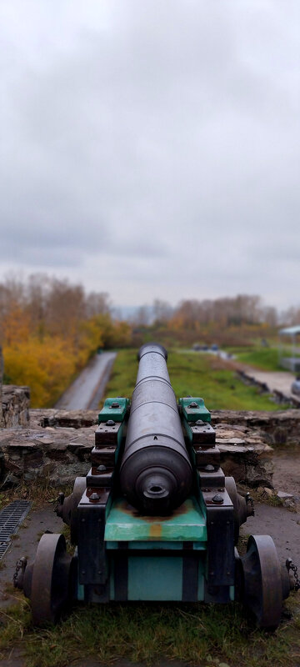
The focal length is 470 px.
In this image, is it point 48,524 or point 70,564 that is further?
point 48,524

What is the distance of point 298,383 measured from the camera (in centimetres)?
2191

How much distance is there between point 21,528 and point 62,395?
67.0ft

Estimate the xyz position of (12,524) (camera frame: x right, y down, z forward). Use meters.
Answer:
(-1.46, 2.01, 4.91)

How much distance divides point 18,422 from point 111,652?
20.4 ft

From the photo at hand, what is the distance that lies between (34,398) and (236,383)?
41.8 feet

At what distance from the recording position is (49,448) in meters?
5.90

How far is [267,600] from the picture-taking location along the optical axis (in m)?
3.16

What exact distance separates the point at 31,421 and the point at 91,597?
5.83 m

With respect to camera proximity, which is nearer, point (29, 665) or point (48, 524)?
point (29, 665)

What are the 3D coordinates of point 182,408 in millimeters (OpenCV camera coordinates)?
(346, 813, 5020)

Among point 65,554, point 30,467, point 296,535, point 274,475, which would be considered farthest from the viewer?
point 274,475

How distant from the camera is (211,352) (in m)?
50.9

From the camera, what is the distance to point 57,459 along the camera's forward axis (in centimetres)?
592

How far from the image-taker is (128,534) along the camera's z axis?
3.23 metres

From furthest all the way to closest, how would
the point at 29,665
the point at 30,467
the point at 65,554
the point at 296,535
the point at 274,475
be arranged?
the point at 274,475, the point at 30,467, the point at 296,535, the point at 65,554, the point at 29,665

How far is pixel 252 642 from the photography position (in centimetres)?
316

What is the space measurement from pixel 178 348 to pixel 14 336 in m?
30.6

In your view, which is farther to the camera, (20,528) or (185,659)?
(20,528)

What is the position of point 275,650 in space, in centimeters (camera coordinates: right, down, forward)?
(83, 210, 308)

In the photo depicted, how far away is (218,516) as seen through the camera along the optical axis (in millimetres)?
3297

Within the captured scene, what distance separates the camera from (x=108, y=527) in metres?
3.28

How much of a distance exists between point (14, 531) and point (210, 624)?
2.31 metres
